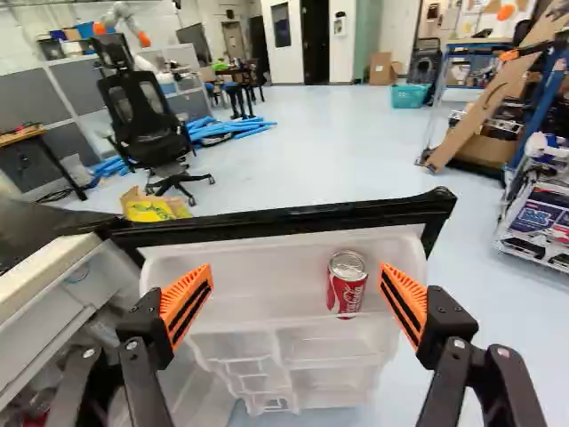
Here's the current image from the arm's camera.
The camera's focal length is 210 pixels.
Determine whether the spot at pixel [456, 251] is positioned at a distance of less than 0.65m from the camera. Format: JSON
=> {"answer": false}
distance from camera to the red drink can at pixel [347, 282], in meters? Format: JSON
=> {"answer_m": 0.278}
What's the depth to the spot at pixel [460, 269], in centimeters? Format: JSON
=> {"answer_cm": 110.3}
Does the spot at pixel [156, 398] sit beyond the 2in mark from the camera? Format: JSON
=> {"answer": true}
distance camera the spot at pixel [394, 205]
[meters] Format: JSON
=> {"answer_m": 0.264}
